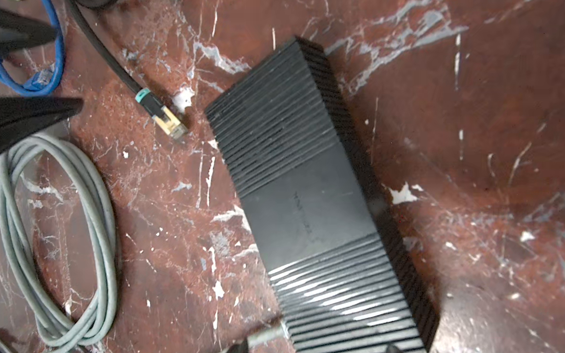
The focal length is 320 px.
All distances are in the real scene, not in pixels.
I'm wondering how far the point at 553,79 is from the point at 113,116. Approx. 28.7 centimetres.
Which has the larger distance to the camera, the point at 368,77 or the point at 219,279? The point at 219,279.
Does the gap between the lens and the point at 564,141 exceed 9 centimetres? Answer yes or no. Yes.
How do the point at 33,8 and the point at 553,79 compare, which is closer to the camera? The point at 553,79.
From the camera's point of view, is the point at 113,116 or the point at 496,128 farther away? The point at 113,116.
Between the point at 564,141 and the point at 33,8, what's the distance? Approx. 42.5 centimetres.
